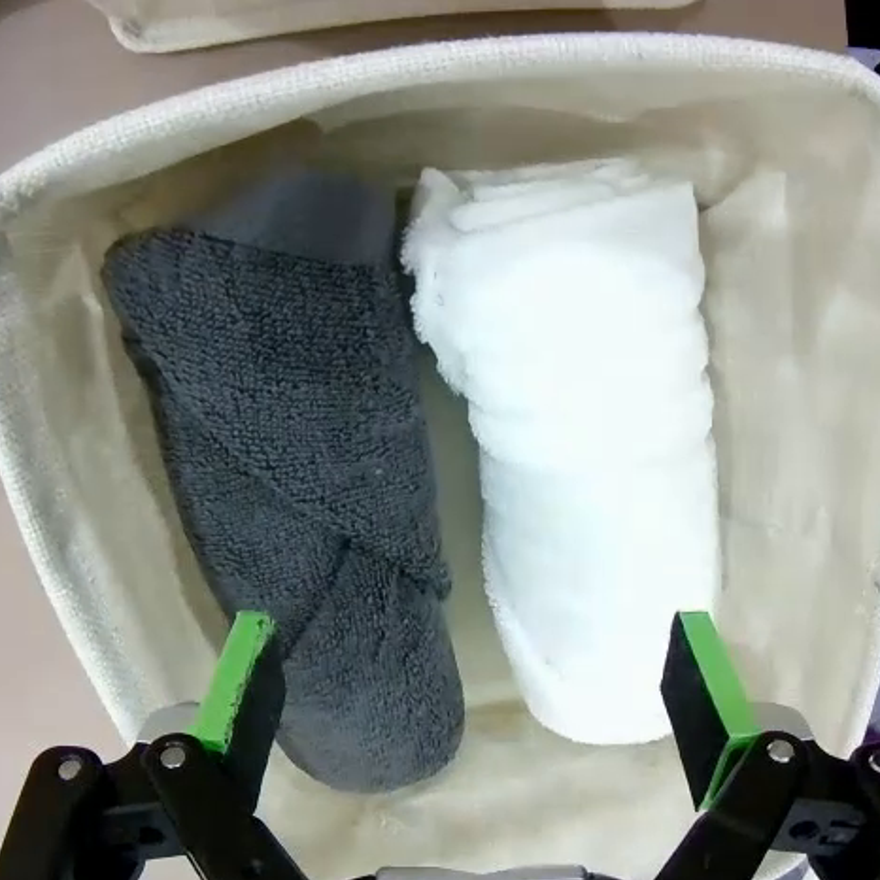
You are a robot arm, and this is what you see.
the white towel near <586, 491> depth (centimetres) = 20.0
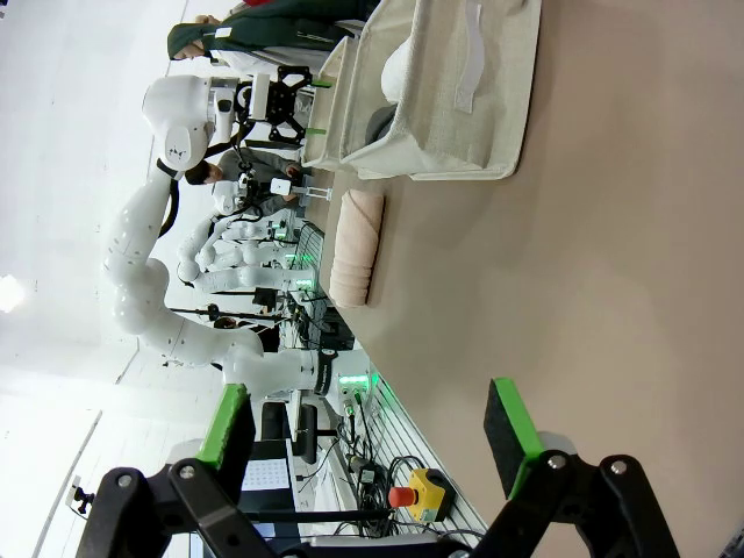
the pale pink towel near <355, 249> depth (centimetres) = 73.9
